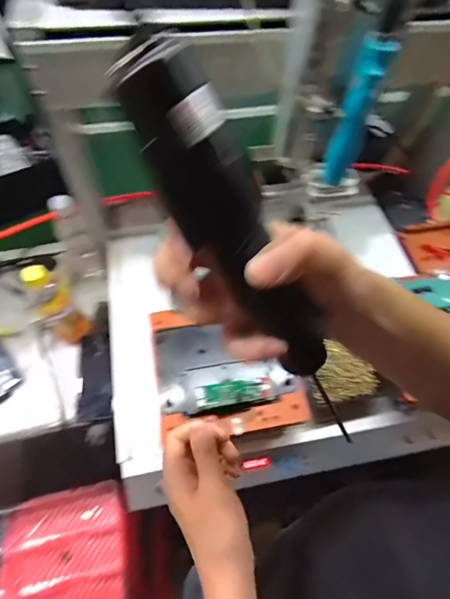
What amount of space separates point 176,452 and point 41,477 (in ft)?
4.647

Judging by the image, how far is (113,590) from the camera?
81.1cm

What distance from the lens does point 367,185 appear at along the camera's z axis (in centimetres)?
80.2

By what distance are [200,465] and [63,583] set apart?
729 mm

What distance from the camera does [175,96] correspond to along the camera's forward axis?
0.163 meters

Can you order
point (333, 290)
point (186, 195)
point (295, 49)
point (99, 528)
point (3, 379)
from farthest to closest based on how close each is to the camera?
point (99, 528), point (3, 379), point (295, 49), point (333, 290), point (186, 195)

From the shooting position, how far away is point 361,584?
12.03 inches

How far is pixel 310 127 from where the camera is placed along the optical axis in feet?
1.569

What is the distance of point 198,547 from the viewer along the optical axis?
0.317 meters

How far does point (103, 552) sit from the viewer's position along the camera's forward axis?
0.855 metres

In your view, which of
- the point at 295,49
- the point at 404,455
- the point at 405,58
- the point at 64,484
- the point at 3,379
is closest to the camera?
the point at 295,49

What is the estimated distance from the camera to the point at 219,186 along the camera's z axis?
0.587 ft

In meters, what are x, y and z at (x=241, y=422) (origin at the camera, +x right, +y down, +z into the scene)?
(0.022, 0.160, 0.504)

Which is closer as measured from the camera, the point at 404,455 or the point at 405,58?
the point at 405,58

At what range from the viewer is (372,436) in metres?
0.580

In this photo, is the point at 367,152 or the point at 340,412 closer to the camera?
the point at 340,412

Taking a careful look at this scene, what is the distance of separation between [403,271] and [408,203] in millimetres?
168

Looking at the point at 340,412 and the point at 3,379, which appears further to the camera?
the point at 3,379

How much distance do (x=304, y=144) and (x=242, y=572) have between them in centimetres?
47.9

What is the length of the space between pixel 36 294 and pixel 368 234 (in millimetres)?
599

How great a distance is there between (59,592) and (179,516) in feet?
2.339

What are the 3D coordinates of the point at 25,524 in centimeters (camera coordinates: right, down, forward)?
(-45.3, 51.0, 87.6)

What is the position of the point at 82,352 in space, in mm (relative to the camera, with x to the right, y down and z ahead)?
(-285, 106, 774)
